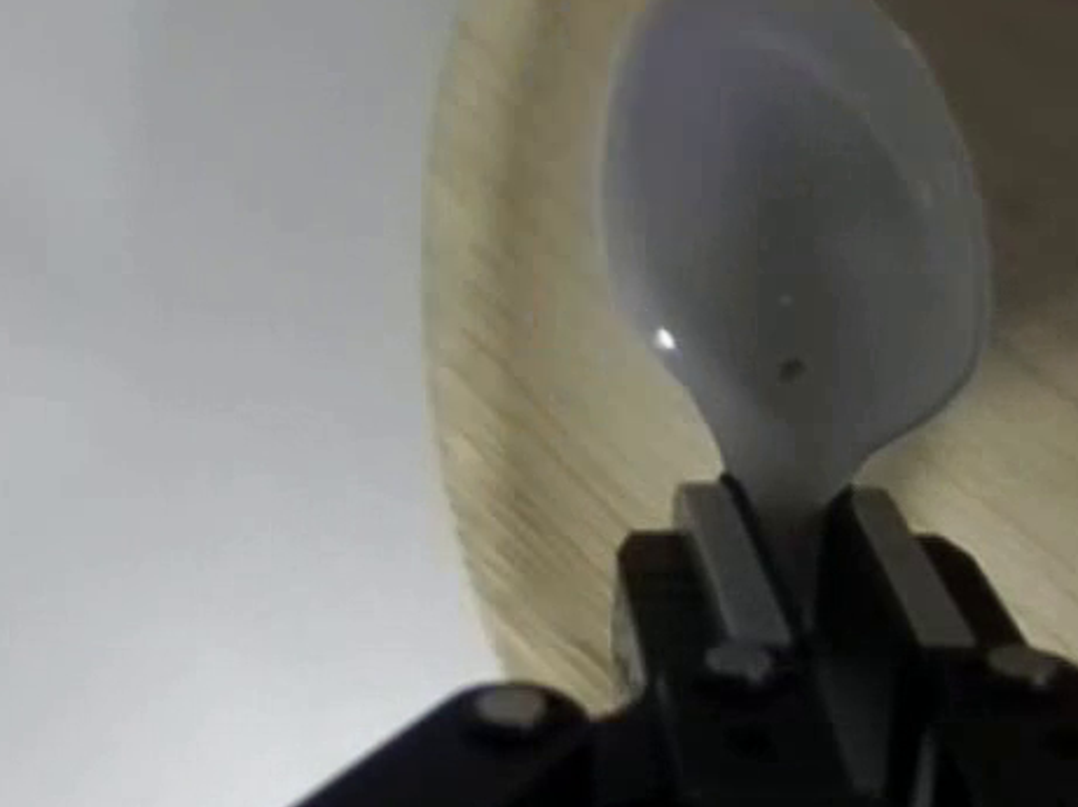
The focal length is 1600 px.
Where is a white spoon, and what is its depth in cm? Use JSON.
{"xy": [791, 221], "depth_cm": 16.7}
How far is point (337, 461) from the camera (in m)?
0.239
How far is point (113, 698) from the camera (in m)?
0.254
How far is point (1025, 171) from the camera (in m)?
0.210
